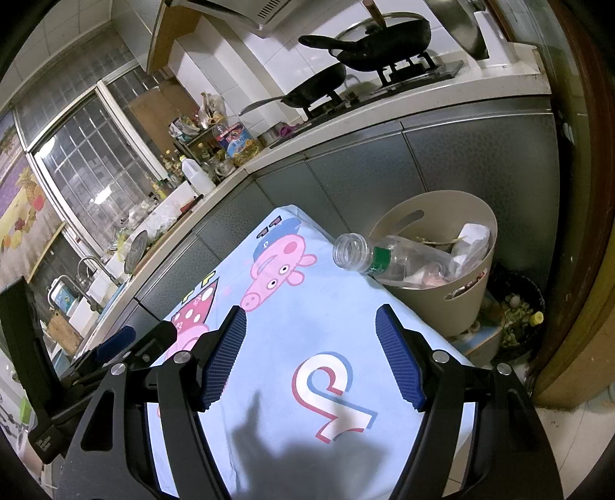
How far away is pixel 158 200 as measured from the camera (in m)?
1.270

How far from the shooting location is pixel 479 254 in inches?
10.35

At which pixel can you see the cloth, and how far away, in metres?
(307,308), 0.316 metres

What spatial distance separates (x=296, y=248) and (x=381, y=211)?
1.301 feet

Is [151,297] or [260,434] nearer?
[260,434]

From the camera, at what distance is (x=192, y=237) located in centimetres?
90.2

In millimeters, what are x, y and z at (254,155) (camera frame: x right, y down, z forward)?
(-301, -525, 1200)

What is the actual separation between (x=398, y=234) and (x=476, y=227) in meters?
0.150

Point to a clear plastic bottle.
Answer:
(369, 256)

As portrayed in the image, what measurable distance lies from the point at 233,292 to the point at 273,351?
0.198m

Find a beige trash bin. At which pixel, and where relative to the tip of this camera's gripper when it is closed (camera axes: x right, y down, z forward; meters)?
[453,296], offset (0.190, 0.023, 0.140)

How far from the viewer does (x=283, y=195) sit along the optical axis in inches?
39.84

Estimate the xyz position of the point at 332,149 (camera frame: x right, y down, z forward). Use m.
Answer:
(0.067, -0.300, 0.653)

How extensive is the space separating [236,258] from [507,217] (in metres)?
0.680

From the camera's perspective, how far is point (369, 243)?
0.240 m

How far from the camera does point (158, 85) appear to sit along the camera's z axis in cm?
115.4

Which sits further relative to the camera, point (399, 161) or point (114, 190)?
point (114, 190)

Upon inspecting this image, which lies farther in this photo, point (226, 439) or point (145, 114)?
point (145, 114)

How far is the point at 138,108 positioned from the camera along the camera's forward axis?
1104 millimetres

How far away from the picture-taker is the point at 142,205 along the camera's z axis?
121.0cm
